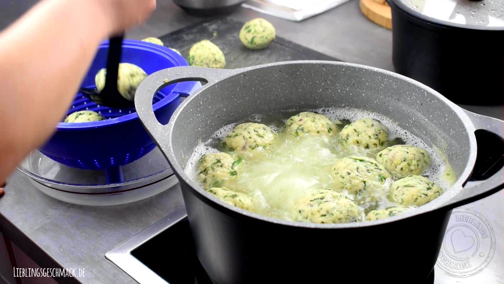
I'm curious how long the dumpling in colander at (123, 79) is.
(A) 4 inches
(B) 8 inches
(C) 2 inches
(C) 2 inches
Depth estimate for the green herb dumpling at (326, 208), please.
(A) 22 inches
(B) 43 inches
(A) 22 inches
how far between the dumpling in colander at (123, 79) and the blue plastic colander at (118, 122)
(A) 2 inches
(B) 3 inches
(B) 3 inches
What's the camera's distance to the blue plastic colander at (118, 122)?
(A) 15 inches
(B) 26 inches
(B) 26 inches
